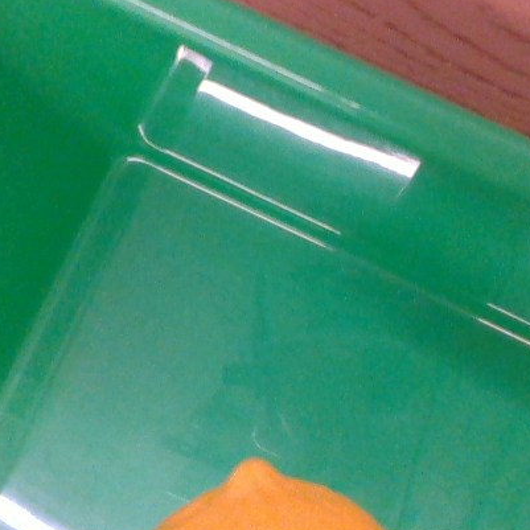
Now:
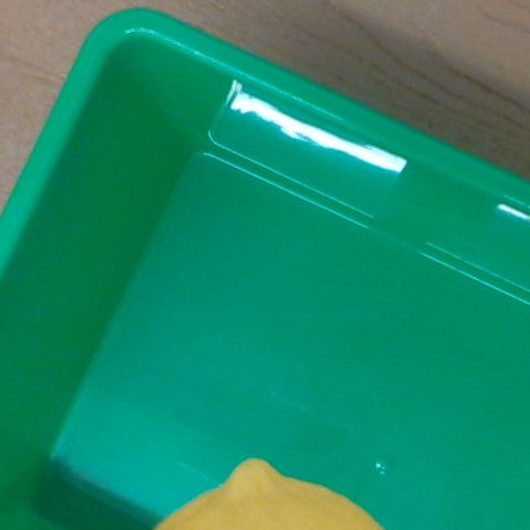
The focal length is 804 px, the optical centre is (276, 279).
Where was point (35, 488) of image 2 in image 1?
out of view
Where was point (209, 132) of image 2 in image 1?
[139, 126]
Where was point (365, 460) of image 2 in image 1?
out of view
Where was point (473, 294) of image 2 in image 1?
out of view
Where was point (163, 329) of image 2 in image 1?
[69, 422]
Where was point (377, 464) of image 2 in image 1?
out of view
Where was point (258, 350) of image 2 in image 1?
[212, 456]
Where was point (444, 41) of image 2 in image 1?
out of view
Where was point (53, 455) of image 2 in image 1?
out of view
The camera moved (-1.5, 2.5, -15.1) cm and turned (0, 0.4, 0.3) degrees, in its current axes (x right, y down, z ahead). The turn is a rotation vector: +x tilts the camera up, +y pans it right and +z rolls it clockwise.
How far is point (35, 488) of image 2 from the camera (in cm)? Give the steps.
Match in image 1: out of view, so can't triangulate
Estimated depth ≈ 45.7 cm
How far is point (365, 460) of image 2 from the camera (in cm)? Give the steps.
Match in image 1: out of view, so can't triangulate
Estimated depth ≈ 44.3 cm
